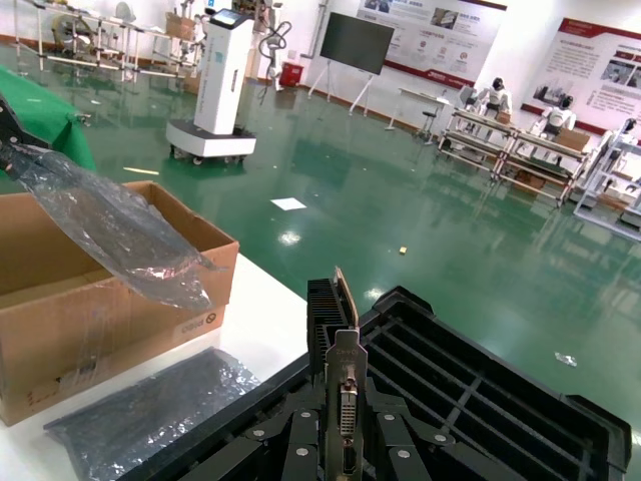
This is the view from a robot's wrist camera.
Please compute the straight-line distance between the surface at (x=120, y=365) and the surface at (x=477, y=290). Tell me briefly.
Estimated: 2.37 meters.

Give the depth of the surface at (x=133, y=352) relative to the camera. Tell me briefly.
I'd estimate 0.52 meters.

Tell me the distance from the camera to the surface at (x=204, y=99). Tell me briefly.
It's about 2.94 meters away.

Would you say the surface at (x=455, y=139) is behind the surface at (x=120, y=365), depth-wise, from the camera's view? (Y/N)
Y

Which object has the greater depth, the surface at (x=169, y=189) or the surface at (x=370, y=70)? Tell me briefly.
I think the surface at (x=370, y=70).

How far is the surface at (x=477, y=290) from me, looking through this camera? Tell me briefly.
I'd estimate 2.52 meters.

